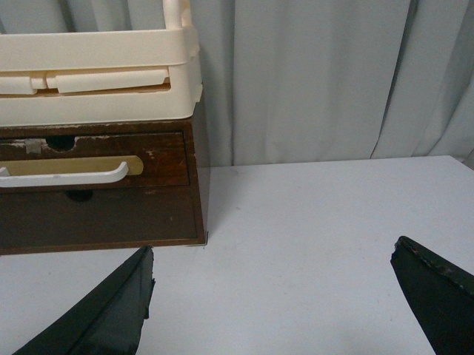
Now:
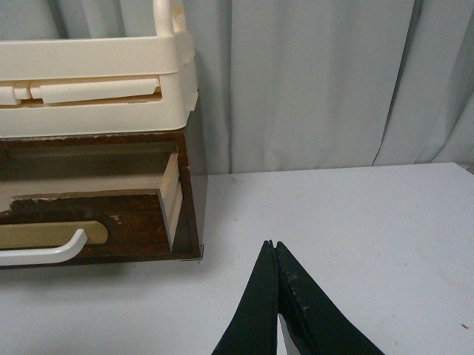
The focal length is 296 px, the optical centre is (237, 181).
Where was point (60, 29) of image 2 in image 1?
[69, 26]
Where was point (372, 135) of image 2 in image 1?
[370, 129]
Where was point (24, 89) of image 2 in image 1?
[41, 79]
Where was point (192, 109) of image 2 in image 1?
[198, 100]
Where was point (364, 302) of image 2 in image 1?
[362, 283]
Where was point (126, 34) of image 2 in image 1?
[133, 29]
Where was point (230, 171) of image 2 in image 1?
[232, 164]
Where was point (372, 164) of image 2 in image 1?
[370, 157]
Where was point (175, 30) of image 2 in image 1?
[183, 24]
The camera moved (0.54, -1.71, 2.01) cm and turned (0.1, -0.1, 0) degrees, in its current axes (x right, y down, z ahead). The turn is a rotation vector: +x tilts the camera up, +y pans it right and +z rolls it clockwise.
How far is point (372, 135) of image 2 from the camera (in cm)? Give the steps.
In image 1: (370, 129)
Lens distortion: small
With the camera's turn undone = (370, 129) rotated by (-0.1, 0.1, 0) degrees = (371, 129)
Disparity in y = 129 - 135 = -6 px, too small to triangulate
Depth by eye ≈ 64.2 cm
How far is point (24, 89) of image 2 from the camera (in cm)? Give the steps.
In image 1: (41, 79)
Lens distortion: small
With the camera's turn undone = (41, 79) rotated by (-0.1, 0.1, 0) degrees = (42, 80)
Disparity in x = 42 - 24 = 18 px
Pixels from centre = 42 - 237 = -195 px
Depth = (focal length · move right - pixels from centre · move ahead) / disparity = (296 · 0.54 - (-195) · 2.01) / 18 = (159.84 - (-391.95)) / 18 = 551.79 / 18 = 30.7 cm
